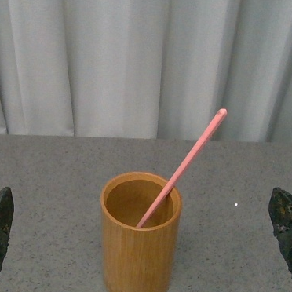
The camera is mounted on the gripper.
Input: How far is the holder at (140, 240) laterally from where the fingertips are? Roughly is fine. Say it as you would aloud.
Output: right by twenty millimetres
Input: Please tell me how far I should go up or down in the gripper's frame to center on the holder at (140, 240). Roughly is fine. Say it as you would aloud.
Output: down by one hundred sixty-four millimetres
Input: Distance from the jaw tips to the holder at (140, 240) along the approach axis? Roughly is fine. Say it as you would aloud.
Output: one hundred eighteen millimetres
